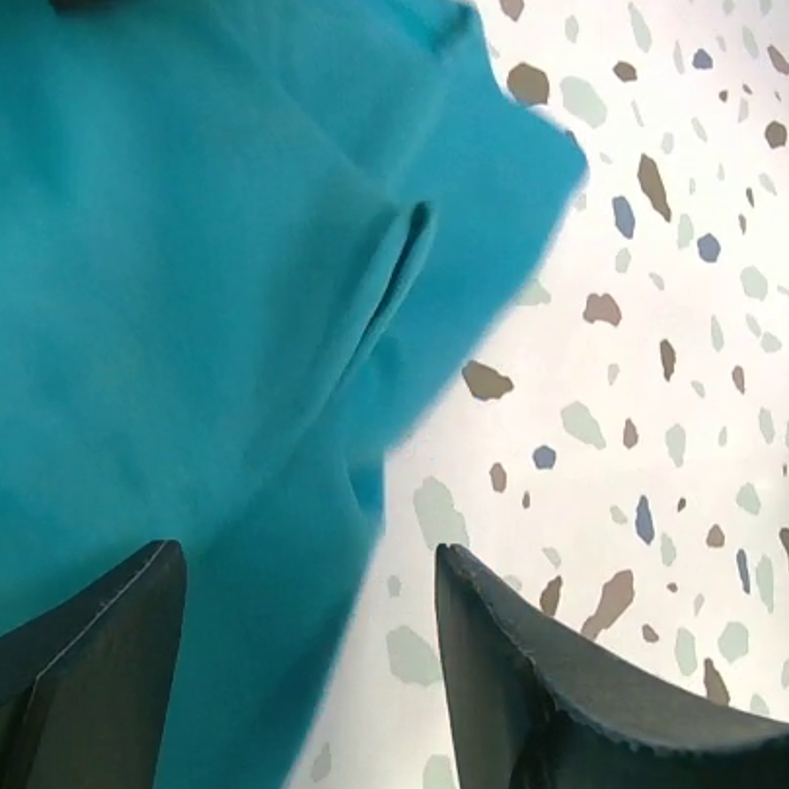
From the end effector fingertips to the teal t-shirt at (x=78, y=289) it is 8cm.
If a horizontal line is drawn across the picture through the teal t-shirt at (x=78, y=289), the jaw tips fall below it.
